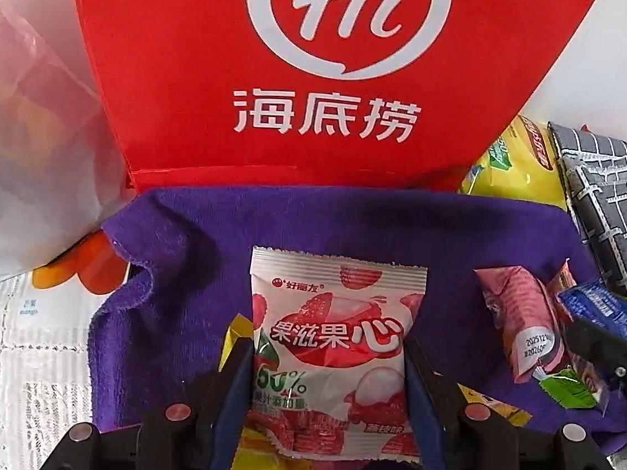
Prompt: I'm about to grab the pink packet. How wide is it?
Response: roughly 0.048 metres

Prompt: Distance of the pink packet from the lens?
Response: roughly 0.105 metres

